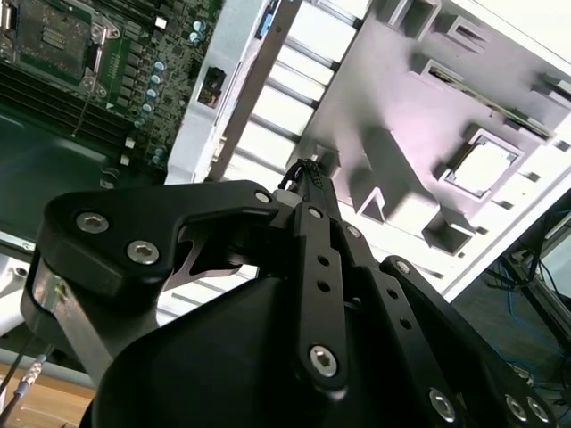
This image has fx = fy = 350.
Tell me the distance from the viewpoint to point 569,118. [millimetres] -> 343 mm
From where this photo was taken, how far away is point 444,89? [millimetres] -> 330 mm
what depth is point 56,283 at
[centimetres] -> 7.7 cm
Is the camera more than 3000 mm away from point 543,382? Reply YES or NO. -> NO
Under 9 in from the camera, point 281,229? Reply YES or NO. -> YES
